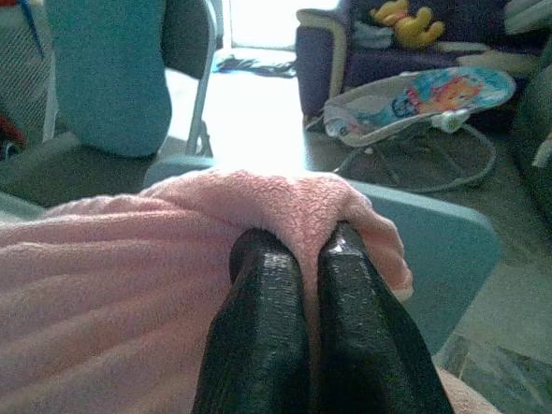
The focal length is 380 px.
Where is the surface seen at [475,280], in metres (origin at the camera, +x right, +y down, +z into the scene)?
(0.173, 0.064, 0.328)

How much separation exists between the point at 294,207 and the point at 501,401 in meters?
0.966

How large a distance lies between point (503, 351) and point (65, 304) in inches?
40.84

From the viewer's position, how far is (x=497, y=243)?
310 millimetres

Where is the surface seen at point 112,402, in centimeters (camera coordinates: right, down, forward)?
(-3.7, 4.4, 8.4)

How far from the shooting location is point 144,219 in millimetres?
114

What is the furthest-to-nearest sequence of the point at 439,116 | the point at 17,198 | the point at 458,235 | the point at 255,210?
the point at 439,116 > the point at 17,198 > the point at 458,235 > the point at 255,210

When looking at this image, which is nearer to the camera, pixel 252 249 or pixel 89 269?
pixel 252 249

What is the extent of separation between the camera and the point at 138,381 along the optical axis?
3.41 inches

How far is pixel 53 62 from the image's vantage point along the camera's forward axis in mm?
799

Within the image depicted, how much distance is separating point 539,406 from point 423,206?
783mm

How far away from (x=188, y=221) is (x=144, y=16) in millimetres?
714

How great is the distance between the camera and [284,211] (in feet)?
0.268

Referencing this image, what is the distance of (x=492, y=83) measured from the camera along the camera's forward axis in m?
1.304

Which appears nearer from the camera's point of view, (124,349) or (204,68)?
(124,349)

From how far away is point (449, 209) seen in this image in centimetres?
31.4

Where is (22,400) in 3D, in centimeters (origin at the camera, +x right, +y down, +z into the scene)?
(-6.0, 4.6, 8.7)

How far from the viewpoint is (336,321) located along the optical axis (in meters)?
0.061

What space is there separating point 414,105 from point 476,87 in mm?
208

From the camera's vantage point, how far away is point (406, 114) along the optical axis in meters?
1.424

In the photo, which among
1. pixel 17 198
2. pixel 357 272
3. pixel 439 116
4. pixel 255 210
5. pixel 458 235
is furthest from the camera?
pixel 439 116

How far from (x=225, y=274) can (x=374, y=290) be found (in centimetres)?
4.7

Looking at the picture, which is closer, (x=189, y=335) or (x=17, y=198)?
(x=189, y=335)
